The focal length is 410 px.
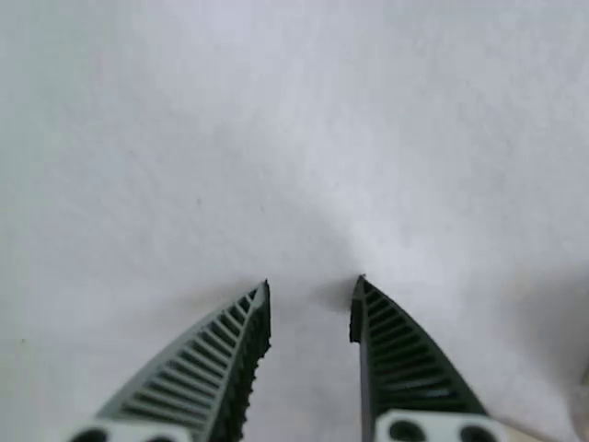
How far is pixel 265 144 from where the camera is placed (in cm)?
11.9

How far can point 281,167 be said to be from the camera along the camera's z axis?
0.394 ft

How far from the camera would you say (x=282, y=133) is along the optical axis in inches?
4.66

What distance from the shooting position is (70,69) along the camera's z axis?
0.118 m

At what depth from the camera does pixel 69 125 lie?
0.120 meters

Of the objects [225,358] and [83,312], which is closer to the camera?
[225,358]

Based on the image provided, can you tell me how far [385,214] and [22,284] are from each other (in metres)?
0.113

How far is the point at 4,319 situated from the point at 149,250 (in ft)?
0.175

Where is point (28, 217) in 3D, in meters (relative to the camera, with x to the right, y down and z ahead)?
(-0.080, -0.001, 0.126)

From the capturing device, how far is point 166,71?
11.7 cm

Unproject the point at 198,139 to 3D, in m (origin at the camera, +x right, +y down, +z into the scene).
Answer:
(-0.028, -0.024, 0.120)

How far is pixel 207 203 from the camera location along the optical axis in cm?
12.3

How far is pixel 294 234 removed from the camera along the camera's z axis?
0.404 ft

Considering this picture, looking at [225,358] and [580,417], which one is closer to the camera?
[225,358]

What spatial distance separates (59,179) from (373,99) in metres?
0.094

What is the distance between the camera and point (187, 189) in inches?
4.81

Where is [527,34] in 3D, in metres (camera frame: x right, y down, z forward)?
(0.063, -0.050, 0.112)

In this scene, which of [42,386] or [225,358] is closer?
[225,358]

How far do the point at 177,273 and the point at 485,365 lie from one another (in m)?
0.098

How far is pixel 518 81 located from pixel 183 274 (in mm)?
110
